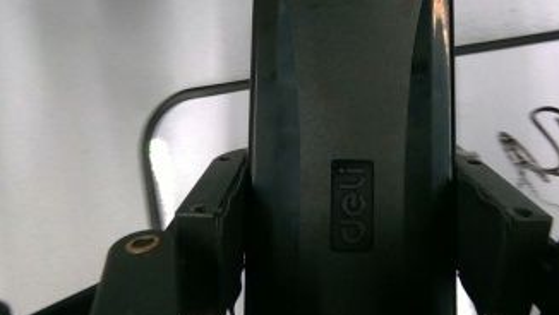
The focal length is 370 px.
(1) Is the camera more than 7.4 cm away from pixel <554, 136>? (yes/no)
Solution: Yes
(2) What's the camera depth reading for the black oblong box at <350, 72>? Roughly is fine.
Solution: 8 cm
(3) Check: pixel <451, 43> nearer than 3.5 cm to camera? (yes/no)
Solution: No
